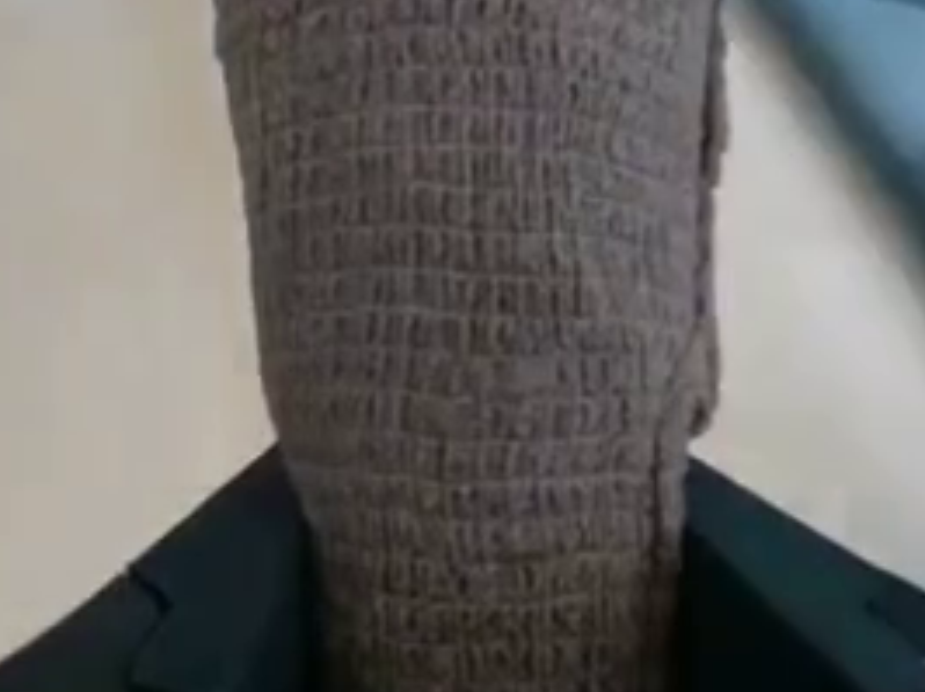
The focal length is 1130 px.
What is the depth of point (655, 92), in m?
0.084
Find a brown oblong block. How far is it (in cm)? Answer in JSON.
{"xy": [467, 175], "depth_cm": 8.0}
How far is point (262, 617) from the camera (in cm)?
6.9
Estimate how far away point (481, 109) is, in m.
0.080
